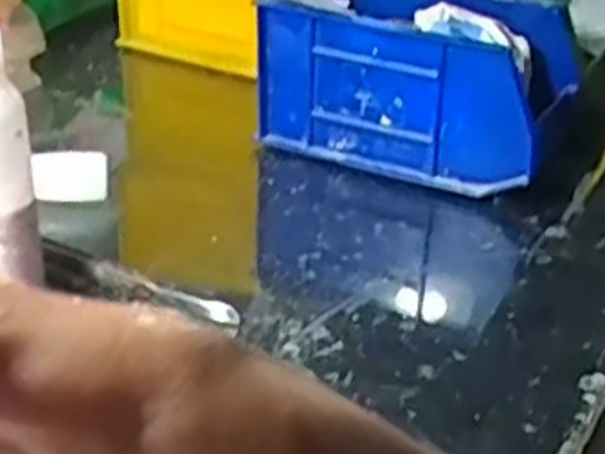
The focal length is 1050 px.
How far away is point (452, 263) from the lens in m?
0.57

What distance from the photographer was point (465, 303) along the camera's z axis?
577 mm

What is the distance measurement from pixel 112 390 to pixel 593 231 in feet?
1.40

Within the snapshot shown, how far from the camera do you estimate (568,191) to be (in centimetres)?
61.1

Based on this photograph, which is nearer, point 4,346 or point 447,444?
point 4,346

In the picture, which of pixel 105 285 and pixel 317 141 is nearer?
pixel 105 285

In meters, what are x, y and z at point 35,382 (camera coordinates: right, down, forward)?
(-0.035, 0.020, 0.137)

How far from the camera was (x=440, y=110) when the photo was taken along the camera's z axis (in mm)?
551

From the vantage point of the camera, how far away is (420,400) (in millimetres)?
401

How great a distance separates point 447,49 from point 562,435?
220 millimetres

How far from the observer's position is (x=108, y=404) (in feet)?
0.45

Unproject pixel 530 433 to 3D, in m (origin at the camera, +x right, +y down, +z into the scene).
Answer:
(0.085, 0.077, 0.386)

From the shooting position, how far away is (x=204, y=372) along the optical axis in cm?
14.3

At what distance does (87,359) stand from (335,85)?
45.3 cm

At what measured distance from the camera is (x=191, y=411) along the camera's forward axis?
5.46 inches

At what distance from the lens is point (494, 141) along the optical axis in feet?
1.78

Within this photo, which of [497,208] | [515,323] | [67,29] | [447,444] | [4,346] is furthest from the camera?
[67,29]

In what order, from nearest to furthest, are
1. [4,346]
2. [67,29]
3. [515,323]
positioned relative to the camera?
[4,346]
[515,323]
[67,29]

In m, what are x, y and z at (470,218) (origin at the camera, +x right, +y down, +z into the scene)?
(0.089, -0.004, 0.549)

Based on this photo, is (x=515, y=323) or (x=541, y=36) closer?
(x=515, y=323)

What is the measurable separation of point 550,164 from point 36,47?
33.3cm

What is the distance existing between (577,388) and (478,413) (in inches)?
1.85

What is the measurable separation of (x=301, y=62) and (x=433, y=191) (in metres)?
0.10
